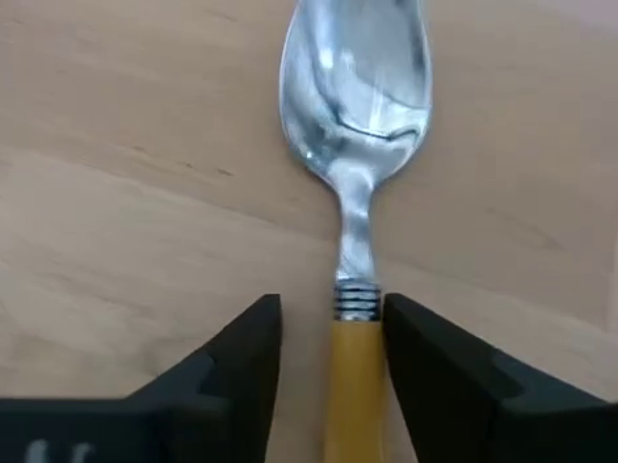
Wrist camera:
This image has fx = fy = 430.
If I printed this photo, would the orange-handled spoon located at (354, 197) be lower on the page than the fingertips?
No.
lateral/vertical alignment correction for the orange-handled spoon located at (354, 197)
Centering the claw on the orange-handled spoon located at (354, 197) means moving it 0.7 cm to the right and 2.7 cm up.
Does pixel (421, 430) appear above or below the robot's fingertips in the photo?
Pixel (421, 430) appears below the robot's fingertips in the photo.
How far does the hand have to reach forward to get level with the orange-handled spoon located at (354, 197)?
The forward offset of the orange-handled spoon located at (354, 197) from the gripper's fingertips along the tool axis is 1.0 cm.
